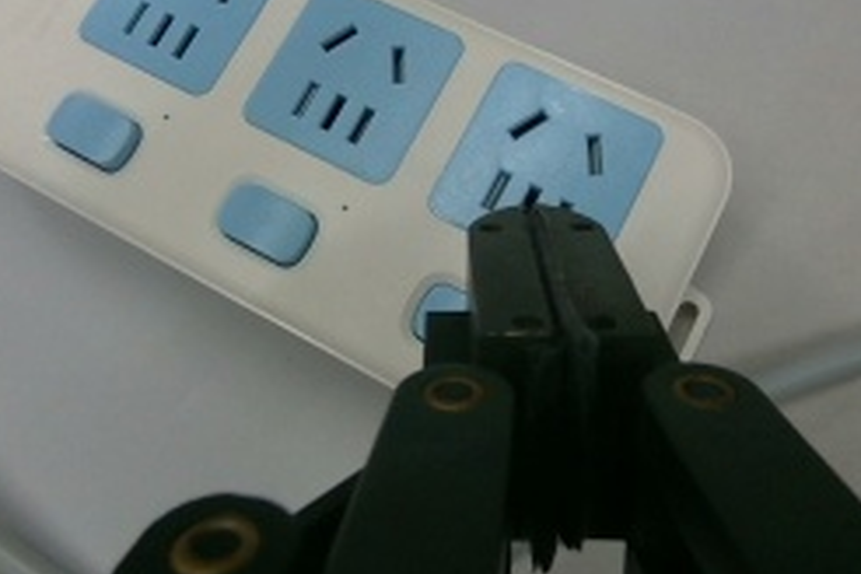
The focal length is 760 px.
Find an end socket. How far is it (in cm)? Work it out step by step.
Pixel: (551, 148)
Edge pixels: (468, 132), (629, 209)
Size in the image = √((629 − 468)² + (209 − 132)²) = 178 px
Real size ≈ 3.3 cm
Depth = focal length × real size / size in the image = 760 × 3.3 / 178 = 14.1 cm
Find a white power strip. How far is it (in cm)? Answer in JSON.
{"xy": [323, 127], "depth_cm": 14.6}
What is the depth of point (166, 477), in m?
0.16
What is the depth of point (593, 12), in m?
0.18
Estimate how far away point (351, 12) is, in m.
0.15
